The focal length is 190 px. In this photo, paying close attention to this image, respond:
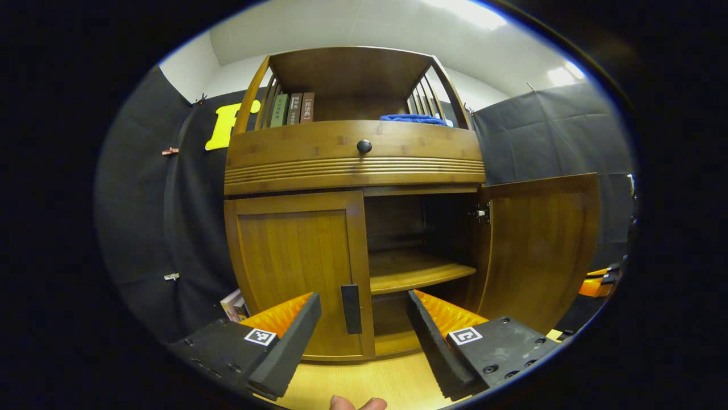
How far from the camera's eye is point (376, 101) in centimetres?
72.5

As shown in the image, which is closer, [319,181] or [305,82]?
[319,181]

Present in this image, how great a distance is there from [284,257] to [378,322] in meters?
0.488

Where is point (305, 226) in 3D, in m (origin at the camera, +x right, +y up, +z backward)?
(-0.102, -0.036, -0.312)

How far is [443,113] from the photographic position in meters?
0.473

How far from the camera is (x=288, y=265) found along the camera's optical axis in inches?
12.16

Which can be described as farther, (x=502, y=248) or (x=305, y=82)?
(x=305, y=82)

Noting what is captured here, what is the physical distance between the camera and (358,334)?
12.77 inches

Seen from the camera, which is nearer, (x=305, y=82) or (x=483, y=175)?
(x=483, y=175)

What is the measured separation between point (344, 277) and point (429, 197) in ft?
1.487

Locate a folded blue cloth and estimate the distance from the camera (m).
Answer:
(414, 118), 0.419 m

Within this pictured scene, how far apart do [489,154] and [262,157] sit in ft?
4.134

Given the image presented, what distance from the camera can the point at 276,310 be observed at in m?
0.102

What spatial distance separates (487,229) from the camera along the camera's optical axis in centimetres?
32.9

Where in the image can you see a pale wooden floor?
(364,382)

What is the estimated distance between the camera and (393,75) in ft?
1.780

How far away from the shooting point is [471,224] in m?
0.395

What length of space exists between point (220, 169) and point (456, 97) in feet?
3.150

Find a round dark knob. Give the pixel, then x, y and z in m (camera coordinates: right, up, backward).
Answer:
(364, 146), at (0.003, 0.122, -0.298)

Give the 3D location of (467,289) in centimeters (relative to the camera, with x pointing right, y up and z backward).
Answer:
(28.6, -25.1, -39.3)
